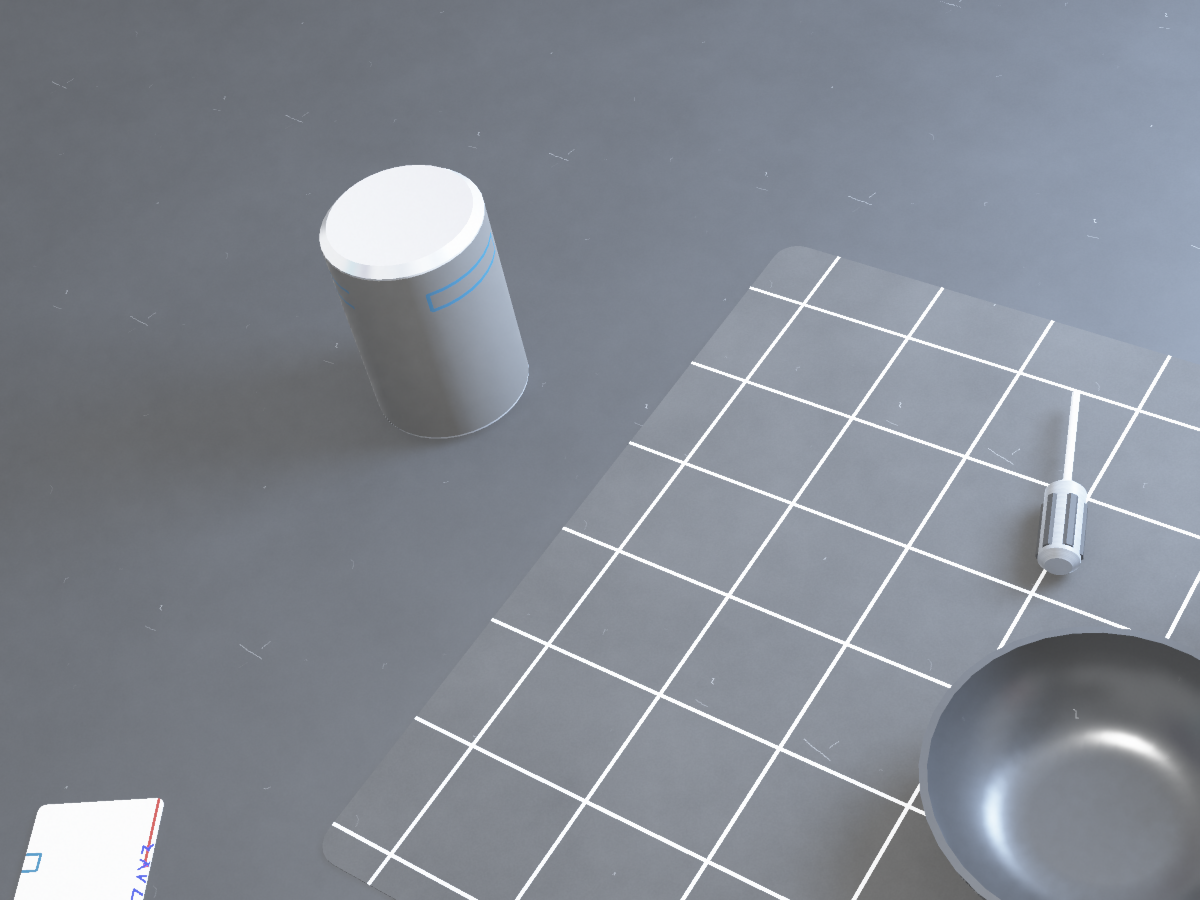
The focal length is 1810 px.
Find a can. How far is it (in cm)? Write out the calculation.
Location: (426, 300)
Endpoints: (387, 170), (462, 435)
Size in the image = sqrt((462 - 387)^2 + (435 - 170)^2) = 275 px
Physical size: about 12.6 cm
Distance from the camera = focal length * physical size / size in the image = 1810 * 12.6 / 275 = 82.9 cm
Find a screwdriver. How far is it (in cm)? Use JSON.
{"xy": [1063, 513], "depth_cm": 73.7}
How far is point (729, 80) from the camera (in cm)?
99.3
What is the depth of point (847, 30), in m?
1.006
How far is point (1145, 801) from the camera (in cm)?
66.1
